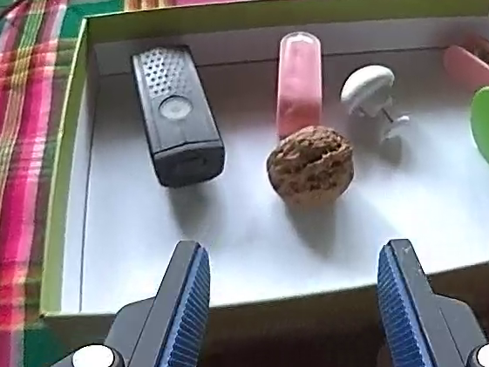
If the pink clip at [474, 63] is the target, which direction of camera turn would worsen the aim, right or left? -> Left.
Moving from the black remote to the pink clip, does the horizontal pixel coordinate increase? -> Yes.
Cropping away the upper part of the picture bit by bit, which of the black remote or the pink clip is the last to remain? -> The black remote.
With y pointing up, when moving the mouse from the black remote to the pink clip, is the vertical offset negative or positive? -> Positive.
